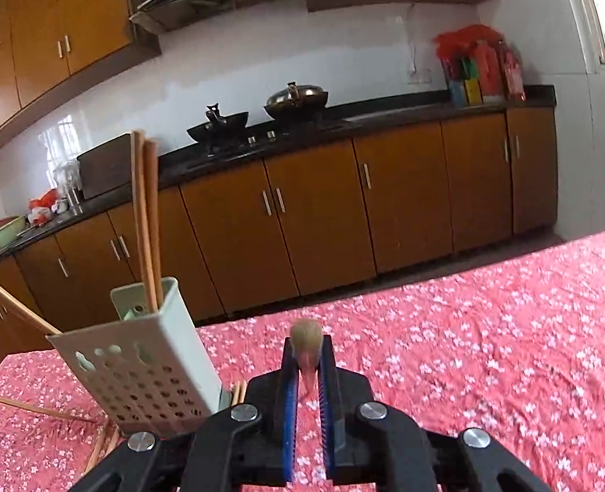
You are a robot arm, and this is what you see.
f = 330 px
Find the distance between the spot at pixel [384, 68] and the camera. 178.8cm.
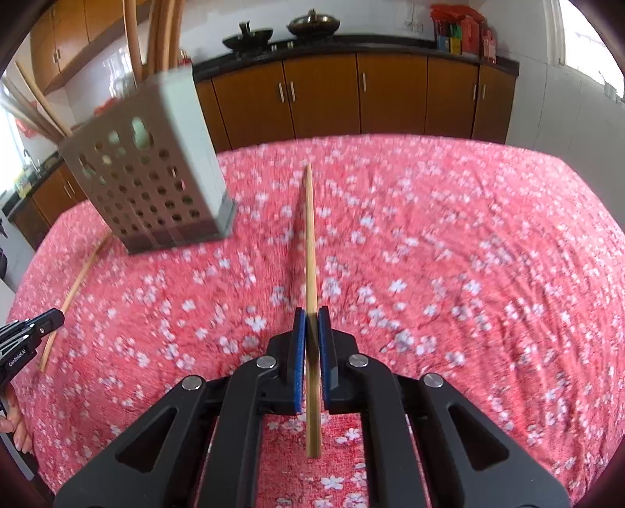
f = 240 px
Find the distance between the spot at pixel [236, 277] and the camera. 17.4cm.
